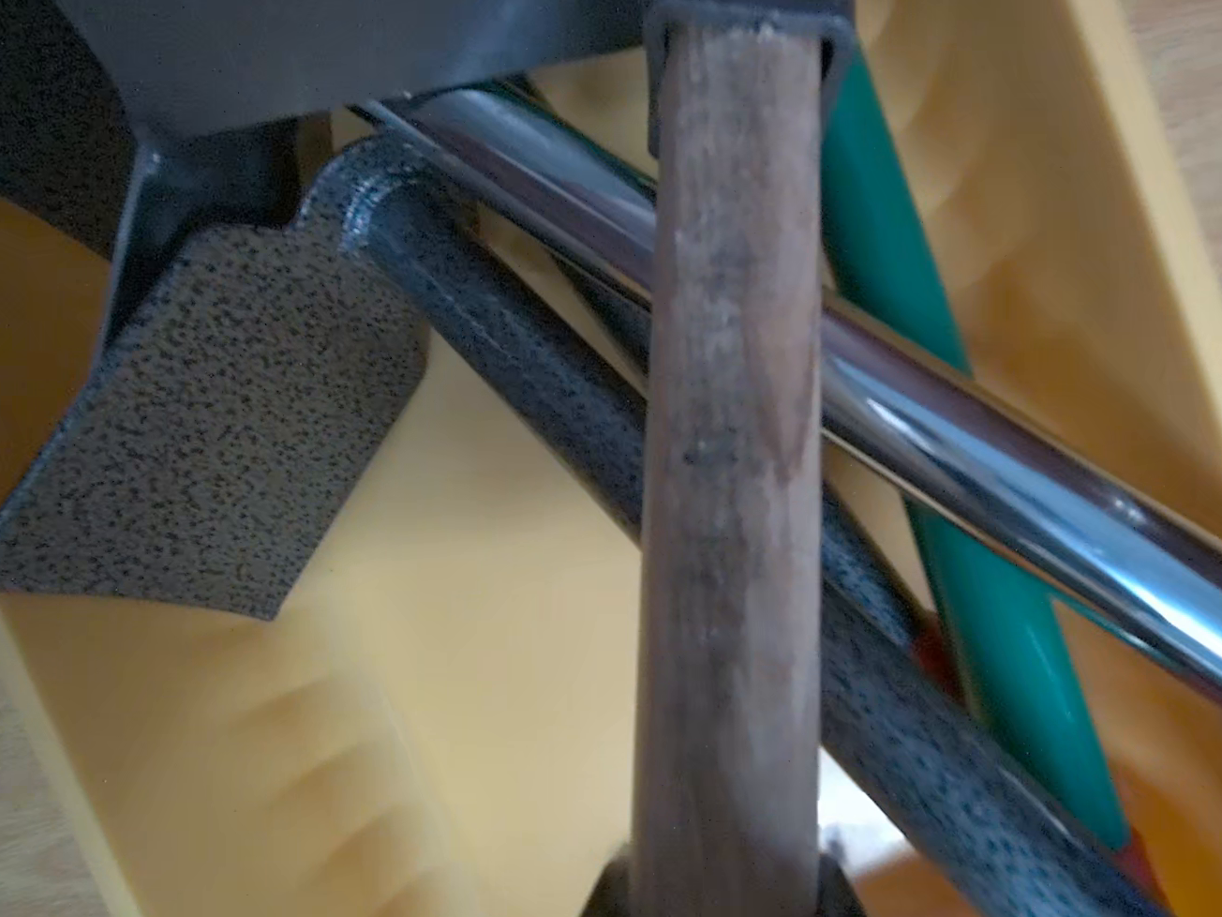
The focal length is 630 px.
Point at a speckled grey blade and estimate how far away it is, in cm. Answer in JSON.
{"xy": [177, 497], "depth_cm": 14.6}
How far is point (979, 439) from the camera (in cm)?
10.8
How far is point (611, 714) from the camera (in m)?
0.194
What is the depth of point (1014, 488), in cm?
10.6
